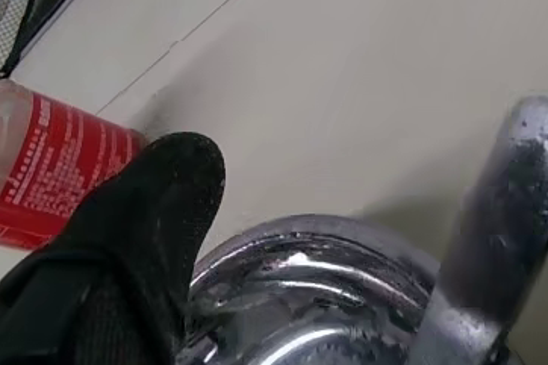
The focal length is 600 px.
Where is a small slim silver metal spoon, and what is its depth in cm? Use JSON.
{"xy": [509, 218], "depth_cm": 7.6}
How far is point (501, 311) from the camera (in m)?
0.077
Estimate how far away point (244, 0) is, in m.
0.251
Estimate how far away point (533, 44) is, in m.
0.135
